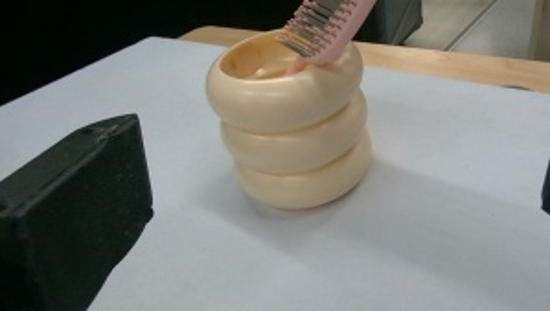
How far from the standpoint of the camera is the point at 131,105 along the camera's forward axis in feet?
1.553

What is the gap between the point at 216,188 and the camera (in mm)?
320

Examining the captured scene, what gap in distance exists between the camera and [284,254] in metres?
0.253

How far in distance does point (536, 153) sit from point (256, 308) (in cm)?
21.7

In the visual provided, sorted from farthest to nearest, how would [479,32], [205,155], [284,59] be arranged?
[479,32] → [205,155] → [284,59]

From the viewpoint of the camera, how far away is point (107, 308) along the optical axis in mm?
254

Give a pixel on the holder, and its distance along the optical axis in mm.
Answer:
(291, 122), 232 mm

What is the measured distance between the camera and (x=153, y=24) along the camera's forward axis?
134.1 centimetres

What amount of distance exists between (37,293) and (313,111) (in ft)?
0.589

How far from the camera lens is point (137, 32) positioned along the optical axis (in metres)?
1.309

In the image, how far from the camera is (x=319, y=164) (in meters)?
0.255

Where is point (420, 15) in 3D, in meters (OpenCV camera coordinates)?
(0.796, -0.766, 2.080)

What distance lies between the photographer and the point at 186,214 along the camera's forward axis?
30.5 cm

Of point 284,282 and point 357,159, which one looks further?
point 357,159

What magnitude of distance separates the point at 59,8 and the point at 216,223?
1104mm

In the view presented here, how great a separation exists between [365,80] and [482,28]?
200.5cm

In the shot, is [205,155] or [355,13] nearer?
[355,13]

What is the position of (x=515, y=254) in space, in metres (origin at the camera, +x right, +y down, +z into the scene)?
(0.134, 0.055, 0.211)
